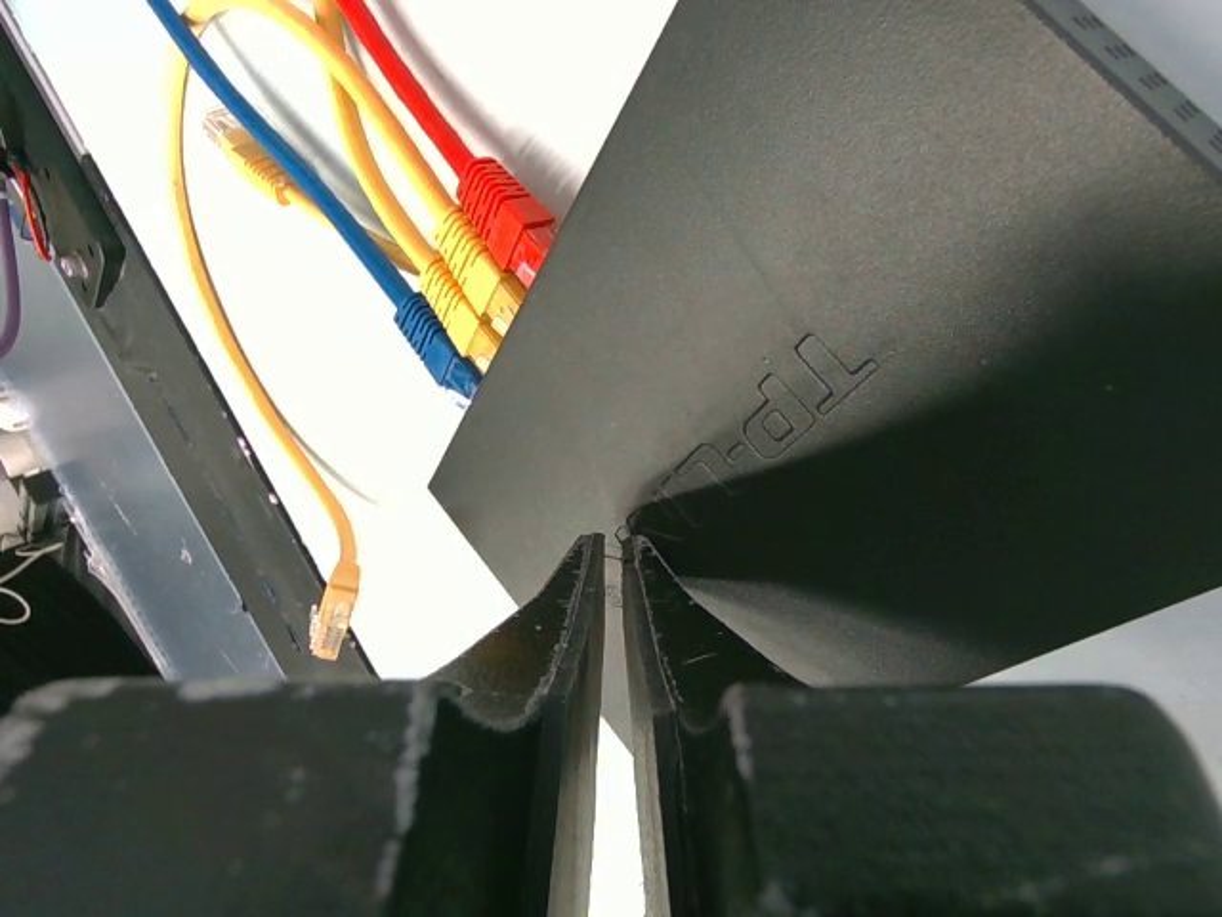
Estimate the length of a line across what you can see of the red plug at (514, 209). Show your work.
Physical span ≈ 1.5 cm
Opposite edges: (485, 240), (530, 193)
Apparent span = √((530 - 485)² + (240 - 193)²) = 65 px
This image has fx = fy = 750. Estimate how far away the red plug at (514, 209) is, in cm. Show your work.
Distance = focal length · physical span / apparent span = 750 · 1.5 / 65 = 17.3 cm
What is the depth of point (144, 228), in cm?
33.5
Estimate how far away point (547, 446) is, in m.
0.16
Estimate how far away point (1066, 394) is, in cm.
9.1
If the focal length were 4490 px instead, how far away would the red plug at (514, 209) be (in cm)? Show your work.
Distance = focal length · physical span / apparent span = 4490 · 1.5 / 65 = 103.6 cm
